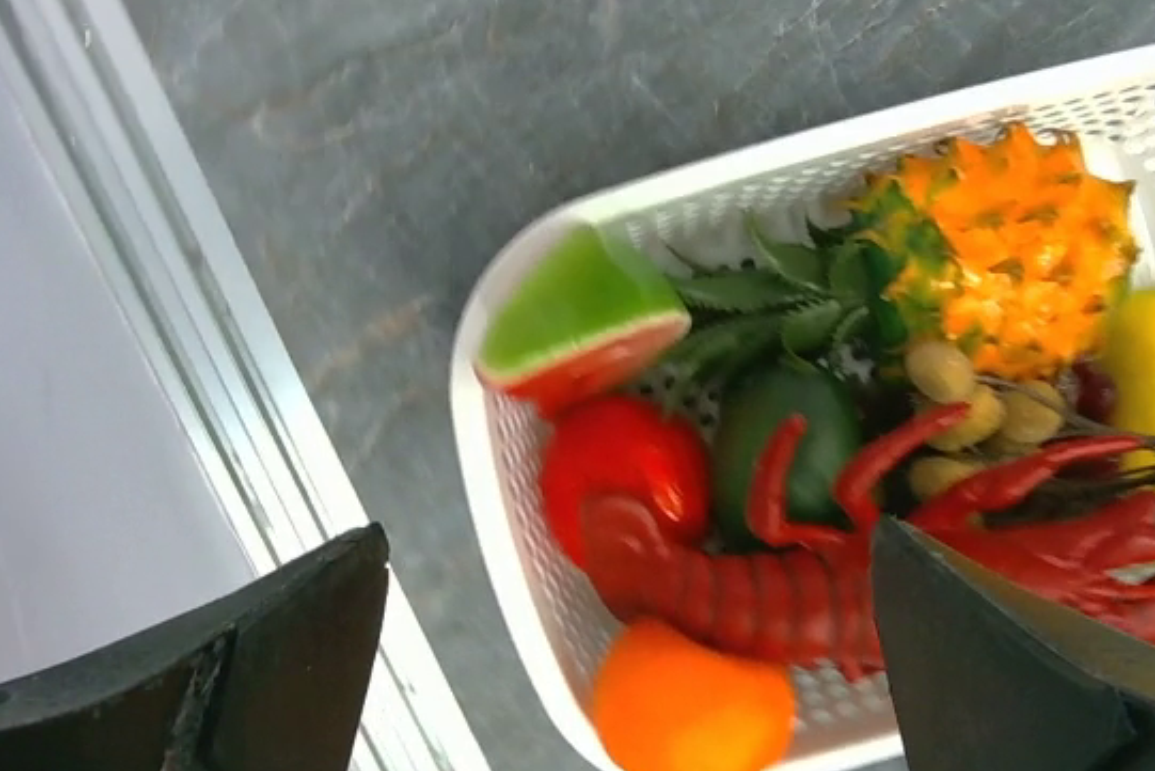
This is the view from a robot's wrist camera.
open gripper how much for the spiky orange pineapple?
A. 0.09 m
B. 0.06 m
=> A. 0.09 m
I want to know how far the dark green fruit is from the camera.
A. 0.30 m
B. 0.45 m
=> A. 0.30 m
From where this photo was taken, how far away is the watermelon slice?
A. 0.24 m
B. 0.40 m
=> A. 0.24 m
distance from camera to the spiky orange pineapple?
A. 0.59 m
B. 0.29 m
=> B. 0.29 m
